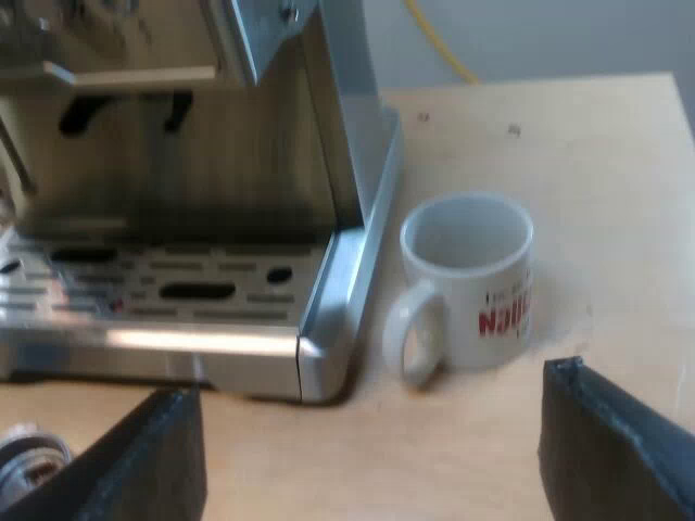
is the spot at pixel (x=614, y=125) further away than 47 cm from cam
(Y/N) Y
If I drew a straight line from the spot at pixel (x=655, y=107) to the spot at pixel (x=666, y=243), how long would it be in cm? 20.8 cm
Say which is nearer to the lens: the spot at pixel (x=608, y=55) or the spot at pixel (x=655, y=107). the spot at pixel (x=655, y=107)
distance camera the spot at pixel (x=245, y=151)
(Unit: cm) 47.5 cm
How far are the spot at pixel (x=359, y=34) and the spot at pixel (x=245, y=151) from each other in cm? 12.7 cm
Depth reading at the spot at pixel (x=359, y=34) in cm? 50.2 cm
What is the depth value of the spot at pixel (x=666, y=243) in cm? 51.4 cm
